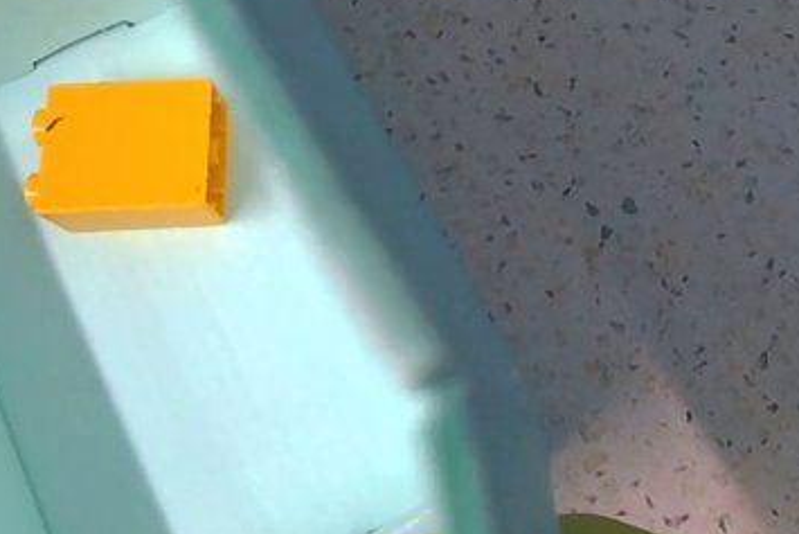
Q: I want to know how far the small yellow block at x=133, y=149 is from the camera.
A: 19.9 cm
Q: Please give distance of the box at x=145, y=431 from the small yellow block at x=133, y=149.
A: 6.3 cm
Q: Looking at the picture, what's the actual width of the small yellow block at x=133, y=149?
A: 4.1 cm
